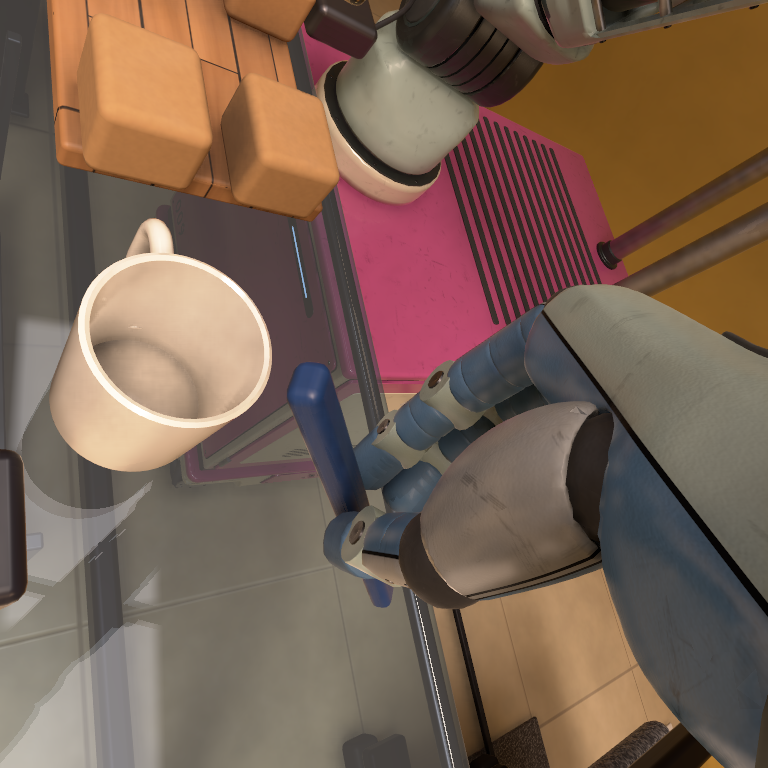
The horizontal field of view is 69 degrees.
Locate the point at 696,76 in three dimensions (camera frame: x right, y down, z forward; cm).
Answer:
(95.7, -94.2, 169.9)

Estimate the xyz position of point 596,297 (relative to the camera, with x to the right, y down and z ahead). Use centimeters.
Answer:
(3.8, -1.6, 10.0)

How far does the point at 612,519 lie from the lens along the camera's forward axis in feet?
0.216

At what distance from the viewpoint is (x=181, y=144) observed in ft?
1.033

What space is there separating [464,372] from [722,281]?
1.821m

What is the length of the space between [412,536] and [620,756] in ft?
3.164

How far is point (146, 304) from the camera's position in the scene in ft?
0.934

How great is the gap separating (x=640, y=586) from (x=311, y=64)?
31.60 inches

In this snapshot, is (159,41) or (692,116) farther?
(692,116)

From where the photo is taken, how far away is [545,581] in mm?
83

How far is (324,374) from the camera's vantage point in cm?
11.2

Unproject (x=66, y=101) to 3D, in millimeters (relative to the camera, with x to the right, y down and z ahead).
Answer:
(-189, -168, 330)

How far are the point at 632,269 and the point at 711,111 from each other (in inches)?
19.61

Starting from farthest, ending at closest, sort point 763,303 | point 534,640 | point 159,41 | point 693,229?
point 693,229, point 763,303, point 534,640, point 159,41

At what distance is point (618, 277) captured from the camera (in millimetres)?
1070

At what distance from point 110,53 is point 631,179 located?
1905mm

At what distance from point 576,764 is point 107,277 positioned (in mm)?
1643

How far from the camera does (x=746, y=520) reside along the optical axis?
2.05 inches

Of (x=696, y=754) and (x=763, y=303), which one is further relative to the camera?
(x=763, y=303)

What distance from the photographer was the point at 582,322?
96 millimetres

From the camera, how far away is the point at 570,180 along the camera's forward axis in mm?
1096

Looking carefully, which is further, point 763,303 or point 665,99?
point 665,99

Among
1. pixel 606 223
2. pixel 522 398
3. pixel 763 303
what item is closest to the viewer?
pixel 522 398
